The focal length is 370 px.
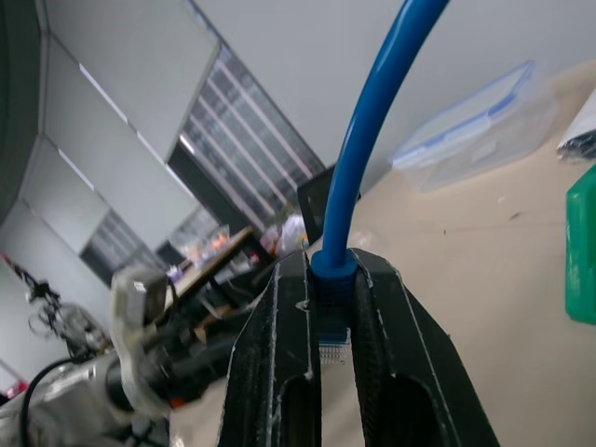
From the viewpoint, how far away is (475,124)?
408 mm

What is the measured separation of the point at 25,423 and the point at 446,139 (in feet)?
1.621

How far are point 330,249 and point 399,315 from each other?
0.85 inches

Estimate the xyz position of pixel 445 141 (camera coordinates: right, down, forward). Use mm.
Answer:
(187, -102, 452)

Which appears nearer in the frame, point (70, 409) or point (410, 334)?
point (410, 334)

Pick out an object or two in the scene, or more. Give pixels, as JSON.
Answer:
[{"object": "cable", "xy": [373, 121]}]

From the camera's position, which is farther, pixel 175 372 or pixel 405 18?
pixel 175 372

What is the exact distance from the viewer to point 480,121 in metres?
0.403

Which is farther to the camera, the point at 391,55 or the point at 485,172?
the point at 485,172

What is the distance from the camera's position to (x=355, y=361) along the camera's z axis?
0.242 ft

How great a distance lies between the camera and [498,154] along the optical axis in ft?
1.399

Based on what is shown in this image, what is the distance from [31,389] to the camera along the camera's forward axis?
29.2 cm

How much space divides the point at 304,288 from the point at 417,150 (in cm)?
47.0

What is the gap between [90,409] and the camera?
0.274 meters

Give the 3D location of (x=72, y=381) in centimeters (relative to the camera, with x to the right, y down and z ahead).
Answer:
(-16.9, 12.1, 27.8)

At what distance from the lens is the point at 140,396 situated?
0.253 meters

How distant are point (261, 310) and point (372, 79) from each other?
4.7 cm

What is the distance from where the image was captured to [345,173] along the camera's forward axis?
0.071 m
